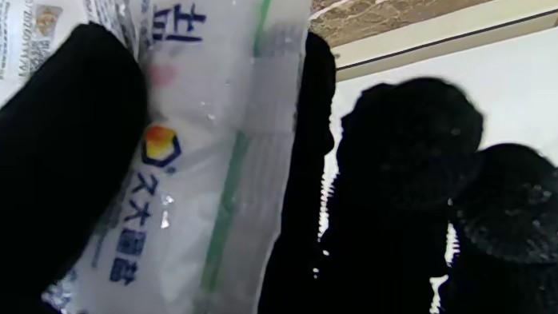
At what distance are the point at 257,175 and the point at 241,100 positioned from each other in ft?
0.043

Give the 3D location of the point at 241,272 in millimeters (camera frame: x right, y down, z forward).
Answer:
(-6, 19, 72)

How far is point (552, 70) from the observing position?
48.0 cm

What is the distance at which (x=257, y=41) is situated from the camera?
0.245ft

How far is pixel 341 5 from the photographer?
1.396ft

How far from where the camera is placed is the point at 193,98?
74 millimetres

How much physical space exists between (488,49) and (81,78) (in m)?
0.530

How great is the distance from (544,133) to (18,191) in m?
0.508

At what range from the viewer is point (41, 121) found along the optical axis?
6.3cm

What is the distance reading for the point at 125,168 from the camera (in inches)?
2.85

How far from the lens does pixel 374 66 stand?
22.27 inches

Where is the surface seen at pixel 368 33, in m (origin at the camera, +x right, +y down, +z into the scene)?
(0.095, -0.134, 0.483)

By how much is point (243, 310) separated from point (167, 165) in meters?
0.027

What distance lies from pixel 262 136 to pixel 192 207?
17 millimetres

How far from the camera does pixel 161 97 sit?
0.075 meters

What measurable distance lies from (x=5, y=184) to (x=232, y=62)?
40 millimetres

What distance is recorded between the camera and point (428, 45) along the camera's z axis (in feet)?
1.726

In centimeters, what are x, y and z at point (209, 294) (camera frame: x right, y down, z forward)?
(-1.2, 2.2, 7.1)
